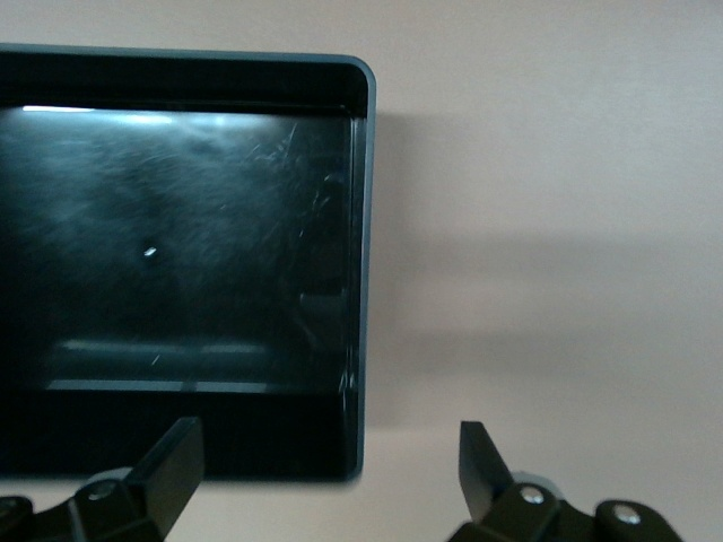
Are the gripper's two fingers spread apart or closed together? The gripper's fingers are spread apart, with a wide gap between them.
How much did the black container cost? Can't tell from the photo
please estimate depth for the black box at <182, 260> Depth: 326 millimeters.
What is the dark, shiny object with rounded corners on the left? A black plastic tray or bin
Tell me how far into the scene the surface at <632, 228> sits, measured from the camera. Approximately 330 millimeters.
Tell me if the surface at <386, 408> is nearer to the camera than 100 millimeters. Return a boolean. false
